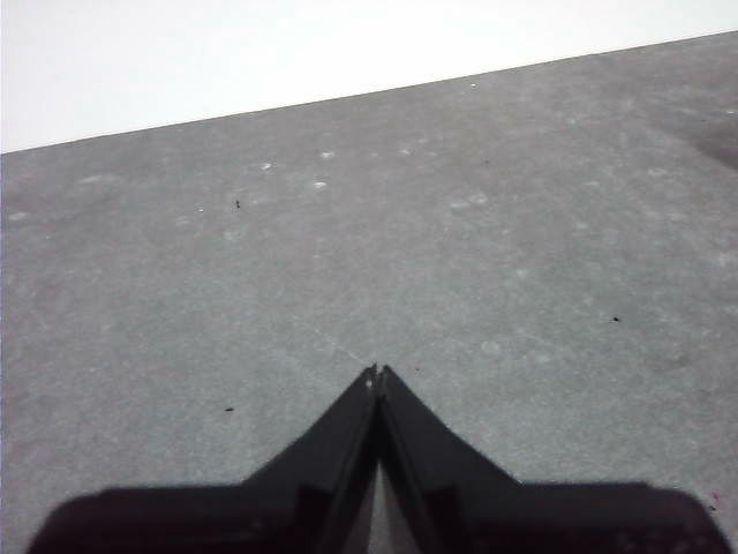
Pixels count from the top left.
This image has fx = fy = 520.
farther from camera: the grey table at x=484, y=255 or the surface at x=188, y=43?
The surface at x=188, y=43.
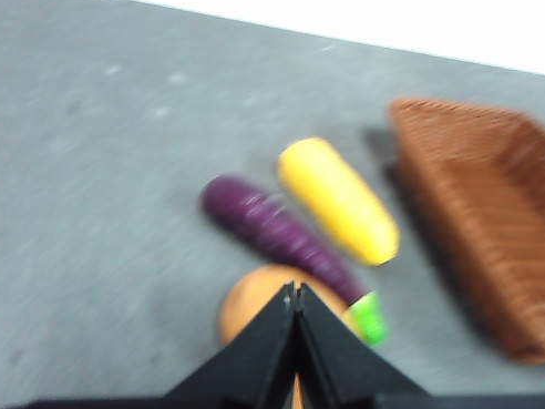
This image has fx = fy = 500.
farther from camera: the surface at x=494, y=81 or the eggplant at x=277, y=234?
The surface at x=494, y=81.
